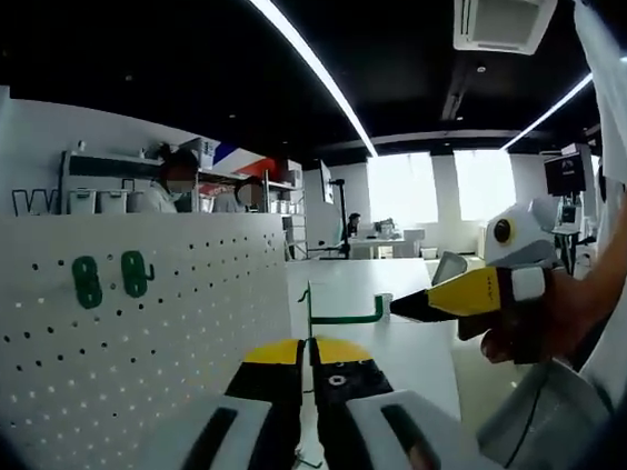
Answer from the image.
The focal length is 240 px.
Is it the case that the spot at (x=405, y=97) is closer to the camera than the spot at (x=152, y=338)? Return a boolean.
False

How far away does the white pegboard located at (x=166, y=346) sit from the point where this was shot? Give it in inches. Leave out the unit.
7.7

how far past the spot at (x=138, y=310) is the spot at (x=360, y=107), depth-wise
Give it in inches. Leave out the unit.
135.1

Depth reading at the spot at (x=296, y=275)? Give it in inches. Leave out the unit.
61.8

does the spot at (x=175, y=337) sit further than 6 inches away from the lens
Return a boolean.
True

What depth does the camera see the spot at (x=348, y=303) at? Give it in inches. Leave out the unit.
37.5

